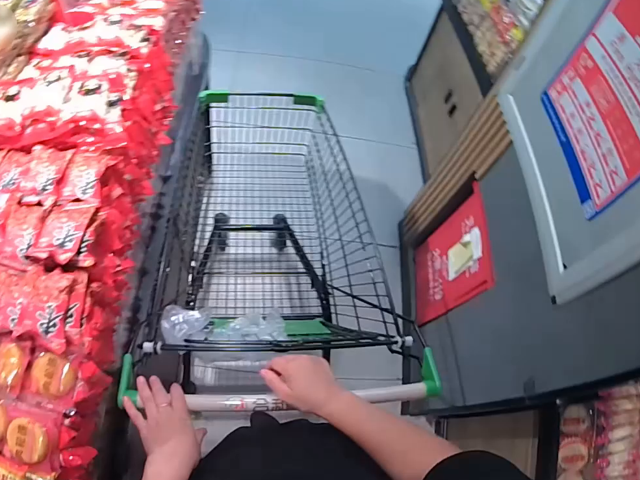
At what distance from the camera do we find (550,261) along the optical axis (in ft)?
2.63

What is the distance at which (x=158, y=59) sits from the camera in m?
0.66

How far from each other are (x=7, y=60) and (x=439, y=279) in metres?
1.44

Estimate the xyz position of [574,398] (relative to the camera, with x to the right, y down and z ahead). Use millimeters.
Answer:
(693, 411, 836)

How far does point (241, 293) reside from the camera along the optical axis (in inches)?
52.25

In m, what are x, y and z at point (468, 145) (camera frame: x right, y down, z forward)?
(0.507, -0.306, 1.245)

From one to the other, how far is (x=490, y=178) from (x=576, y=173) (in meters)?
0.38

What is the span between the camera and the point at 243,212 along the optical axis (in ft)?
4.98

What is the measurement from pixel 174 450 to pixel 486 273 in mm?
983

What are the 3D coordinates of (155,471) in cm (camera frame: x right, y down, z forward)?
(-20.2, 30.9, 42.6)

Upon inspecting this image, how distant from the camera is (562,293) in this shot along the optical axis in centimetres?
75.2

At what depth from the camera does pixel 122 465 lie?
2.166 ft

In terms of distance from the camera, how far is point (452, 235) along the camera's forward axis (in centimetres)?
139.2

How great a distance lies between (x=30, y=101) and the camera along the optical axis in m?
0.47

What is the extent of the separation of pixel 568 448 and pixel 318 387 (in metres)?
0.80

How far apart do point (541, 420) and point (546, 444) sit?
0.252 ft

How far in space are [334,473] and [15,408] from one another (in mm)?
443

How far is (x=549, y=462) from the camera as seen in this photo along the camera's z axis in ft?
2.76
